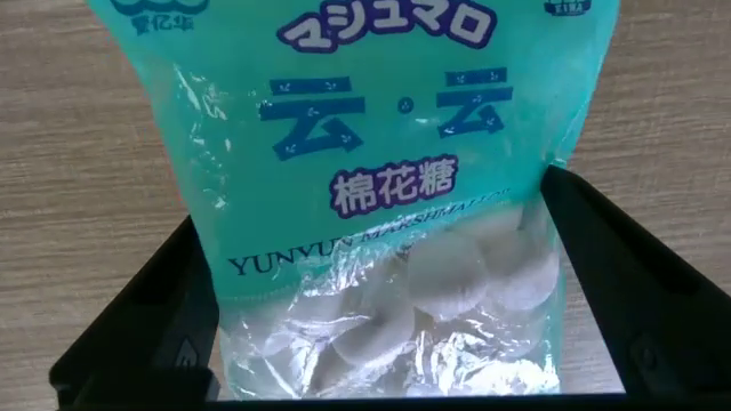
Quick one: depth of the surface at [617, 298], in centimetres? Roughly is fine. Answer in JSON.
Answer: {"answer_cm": 9}
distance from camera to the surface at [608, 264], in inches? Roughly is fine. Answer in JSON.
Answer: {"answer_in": 3}
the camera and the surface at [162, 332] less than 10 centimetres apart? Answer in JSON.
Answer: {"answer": true}
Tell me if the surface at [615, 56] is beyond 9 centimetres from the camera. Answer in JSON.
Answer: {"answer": true}
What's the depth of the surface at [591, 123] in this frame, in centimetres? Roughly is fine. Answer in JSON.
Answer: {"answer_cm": 13}
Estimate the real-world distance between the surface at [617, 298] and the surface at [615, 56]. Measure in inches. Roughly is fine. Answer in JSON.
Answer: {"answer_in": 3}
